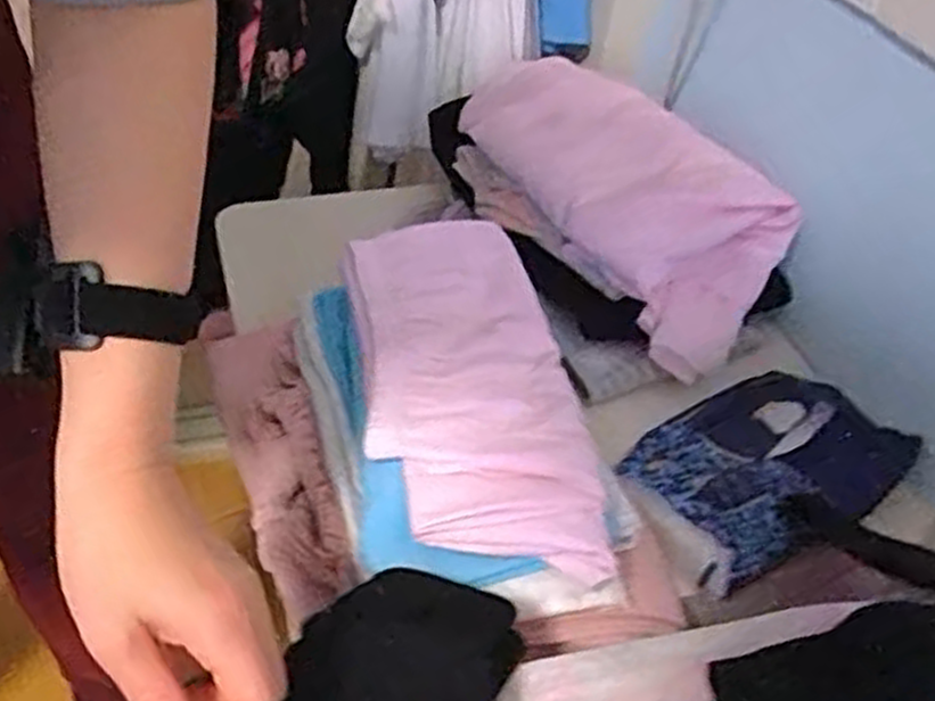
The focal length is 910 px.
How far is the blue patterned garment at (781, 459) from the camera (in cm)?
63.3
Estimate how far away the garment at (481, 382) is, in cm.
58.6
